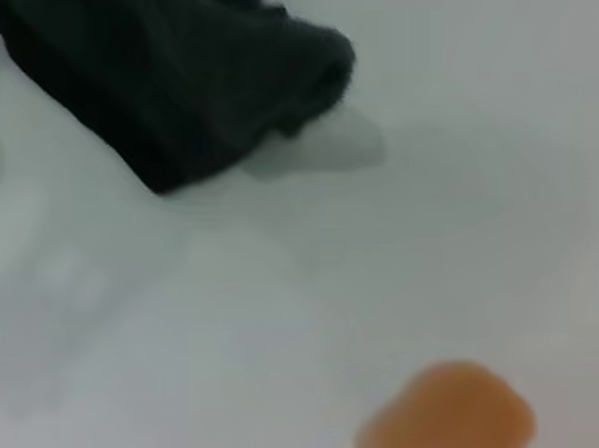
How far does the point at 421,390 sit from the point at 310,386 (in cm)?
2.9

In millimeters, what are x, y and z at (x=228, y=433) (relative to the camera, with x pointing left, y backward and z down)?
(18, -304, 53)

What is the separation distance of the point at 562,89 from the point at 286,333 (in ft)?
0.396

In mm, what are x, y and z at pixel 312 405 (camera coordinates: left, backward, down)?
(-3, -308, 47)

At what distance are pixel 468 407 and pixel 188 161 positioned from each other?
10.4cm

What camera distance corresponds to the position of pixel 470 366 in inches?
12.44

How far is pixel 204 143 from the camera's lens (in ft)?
1.113

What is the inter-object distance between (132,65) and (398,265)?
0.098 metres

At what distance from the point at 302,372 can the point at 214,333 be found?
2.6 centimetres

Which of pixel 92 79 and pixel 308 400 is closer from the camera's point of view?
pixel 308 400

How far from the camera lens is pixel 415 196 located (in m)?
0.346

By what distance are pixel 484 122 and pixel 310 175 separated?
0.056m

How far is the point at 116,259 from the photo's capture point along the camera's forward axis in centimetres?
33.2

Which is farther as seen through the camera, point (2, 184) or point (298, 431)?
point (2, 184)

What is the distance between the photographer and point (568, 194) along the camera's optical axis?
13.70 inches

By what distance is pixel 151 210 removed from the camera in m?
0.341

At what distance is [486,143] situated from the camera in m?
0.357

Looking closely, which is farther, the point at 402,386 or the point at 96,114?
the point at 96,114

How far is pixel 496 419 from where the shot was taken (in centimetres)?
30.8

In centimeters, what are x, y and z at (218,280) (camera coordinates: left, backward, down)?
(2.2, -32.8, 1.6)

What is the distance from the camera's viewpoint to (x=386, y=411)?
30.8 centimetres
